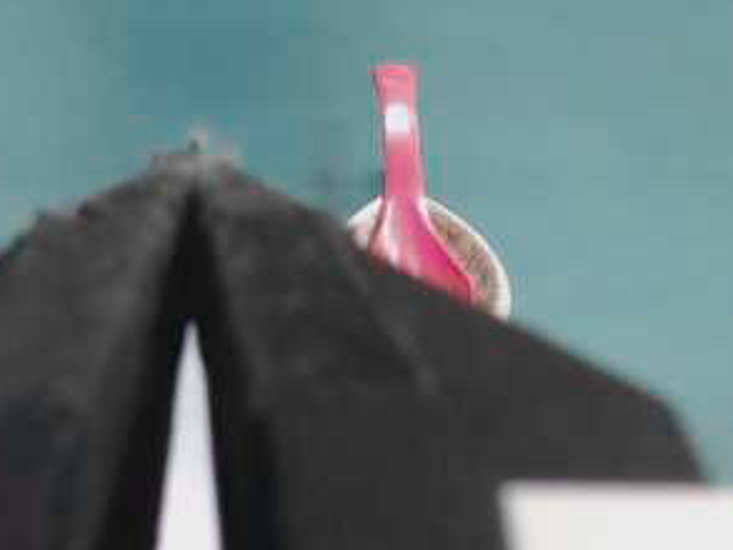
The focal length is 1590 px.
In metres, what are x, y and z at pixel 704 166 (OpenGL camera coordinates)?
(0.125, 0.041, -0.608)

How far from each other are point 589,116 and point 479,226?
9.2 cm

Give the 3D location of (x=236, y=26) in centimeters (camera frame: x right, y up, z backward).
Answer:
(-5.4, 10.4, -66.3)

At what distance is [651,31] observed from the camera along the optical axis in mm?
686

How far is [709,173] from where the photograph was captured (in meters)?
0.604

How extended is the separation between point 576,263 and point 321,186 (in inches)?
3.69

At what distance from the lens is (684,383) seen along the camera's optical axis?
1.676 ft

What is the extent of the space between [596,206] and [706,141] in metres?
0.066

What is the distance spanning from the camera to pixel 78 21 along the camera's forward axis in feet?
2.155

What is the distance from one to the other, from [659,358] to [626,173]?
10.3 centimetres

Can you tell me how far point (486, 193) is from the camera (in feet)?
1.910

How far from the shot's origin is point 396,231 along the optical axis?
1.750 feet

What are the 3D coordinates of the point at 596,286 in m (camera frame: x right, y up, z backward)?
(0.076, -0.003, -0.546)

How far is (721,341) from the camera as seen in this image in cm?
52.8

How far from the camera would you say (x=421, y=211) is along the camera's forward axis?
0.548 m

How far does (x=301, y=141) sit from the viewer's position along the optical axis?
59.8 cm
